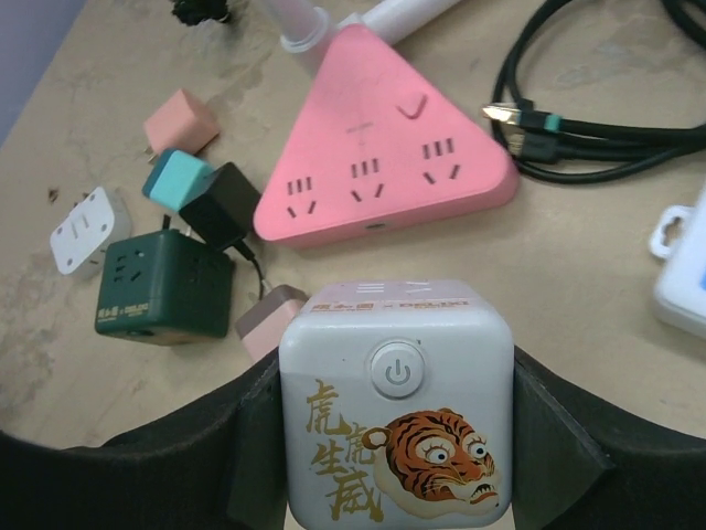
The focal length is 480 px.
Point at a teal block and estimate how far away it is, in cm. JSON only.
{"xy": [174, 179], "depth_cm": 32.8}
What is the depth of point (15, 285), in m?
0.411
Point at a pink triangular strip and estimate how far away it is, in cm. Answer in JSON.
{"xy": [393, 144], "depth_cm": 25.3}
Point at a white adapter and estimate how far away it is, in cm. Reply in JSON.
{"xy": [91, 228], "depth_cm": 36.6}
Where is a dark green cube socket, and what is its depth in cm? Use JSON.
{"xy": [164, 288], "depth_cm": 26.4}
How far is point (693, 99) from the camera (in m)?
0.234
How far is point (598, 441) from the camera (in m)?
0.075
